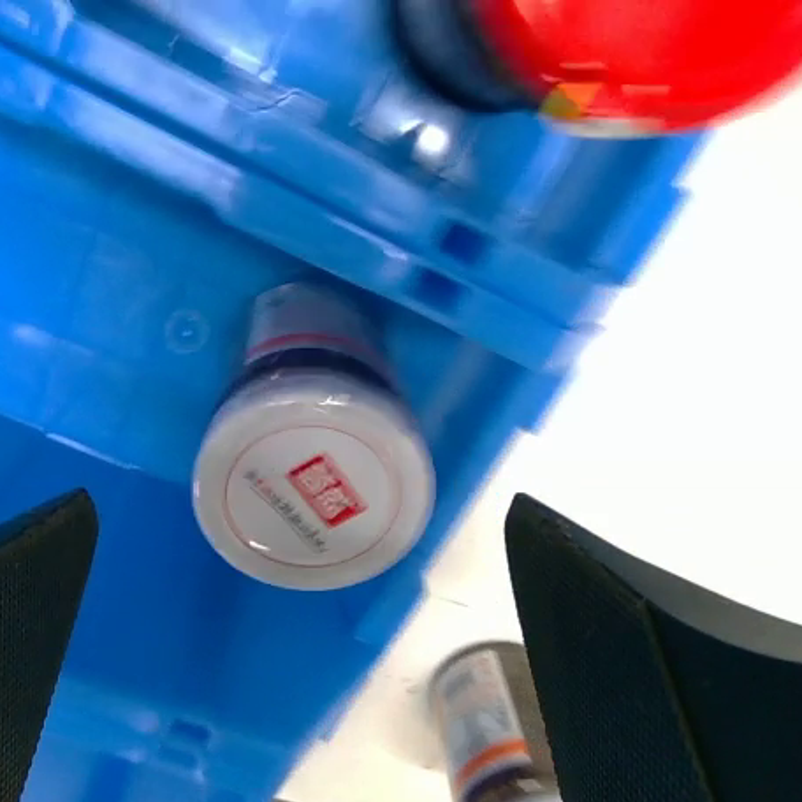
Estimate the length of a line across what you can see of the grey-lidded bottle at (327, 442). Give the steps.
Physical size ≈ 5.6 cm
Edge pixels: (220, 403), (433, 482)
Apparent size = √((433 - 220)² + (482 - 403)²) = 227 px
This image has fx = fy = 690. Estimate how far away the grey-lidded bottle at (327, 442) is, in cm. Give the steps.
Distance = focal length · physical size / apparent size = 690 · 5.6 / 227 = 17.0 cm
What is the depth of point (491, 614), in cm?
31.8
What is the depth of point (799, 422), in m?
0.278
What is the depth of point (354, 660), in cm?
24.3
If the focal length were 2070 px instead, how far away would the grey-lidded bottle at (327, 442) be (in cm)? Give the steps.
Distance = focal length · physical size / apparent size = 2070 · 5.6 / 227 = 51.1 cm
